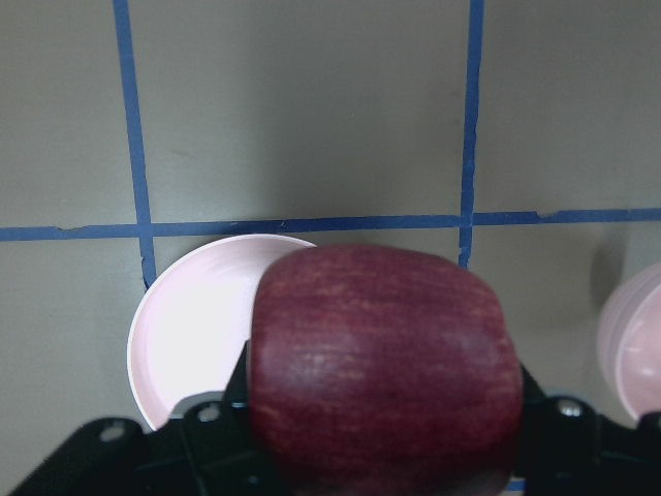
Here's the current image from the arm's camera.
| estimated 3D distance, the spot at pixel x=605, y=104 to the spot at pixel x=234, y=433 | 366mm |
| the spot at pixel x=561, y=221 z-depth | 375mm |
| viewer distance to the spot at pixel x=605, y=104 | 357mm |
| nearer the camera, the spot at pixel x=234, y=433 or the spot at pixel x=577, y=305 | The spot at pixel x=234, y=433 |
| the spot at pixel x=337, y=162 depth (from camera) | 357mm |
